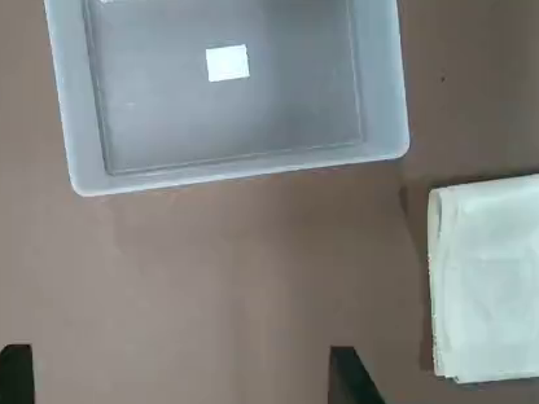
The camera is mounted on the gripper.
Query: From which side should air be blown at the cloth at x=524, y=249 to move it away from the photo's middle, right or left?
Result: left
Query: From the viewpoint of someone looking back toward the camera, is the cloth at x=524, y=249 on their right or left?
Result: left
